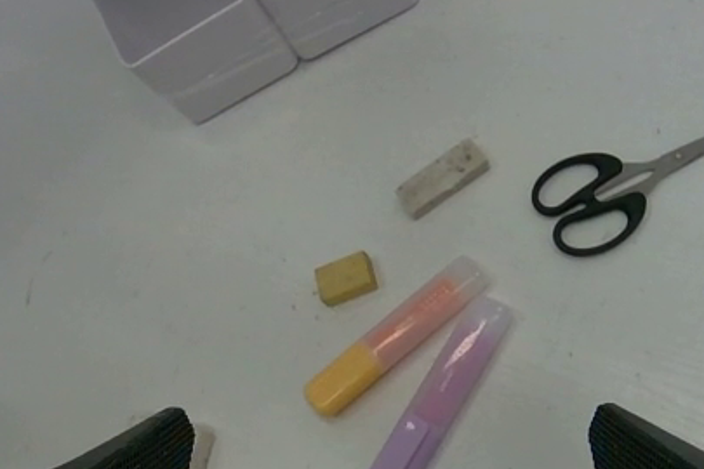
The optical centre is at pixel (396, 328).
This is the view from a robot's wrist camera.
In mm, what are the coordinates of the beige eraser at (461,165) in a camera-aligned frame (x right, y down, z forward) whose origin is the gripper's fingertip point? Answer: 39, -111, 243
